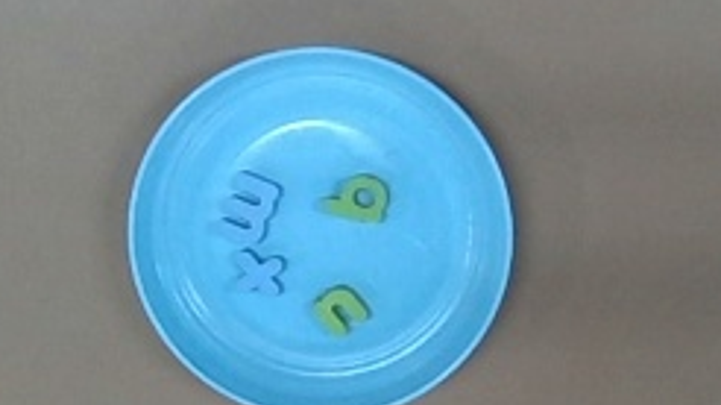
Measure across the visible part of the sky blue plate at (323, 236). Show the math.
True size: about 19.9 cm
Edge pixels: (130, 233), (511, 233)
Size in the image = 511 - 130 = 381 px
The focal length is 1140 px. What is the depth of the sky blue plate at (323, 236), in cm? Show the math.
Distance = focal length * true size / size in the image = 1140 * 19.9 / 381 = 59.5 cm
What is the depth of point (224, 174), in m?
0.60
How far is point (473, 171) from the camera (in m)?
0.60
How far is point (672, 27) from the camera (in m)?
0.60
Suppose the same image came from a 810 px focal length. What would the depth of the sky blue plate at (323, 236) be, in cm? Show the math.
Distance = focal length * true size / size in the image = 810 * 19.9 / 381 = 42.3 cm
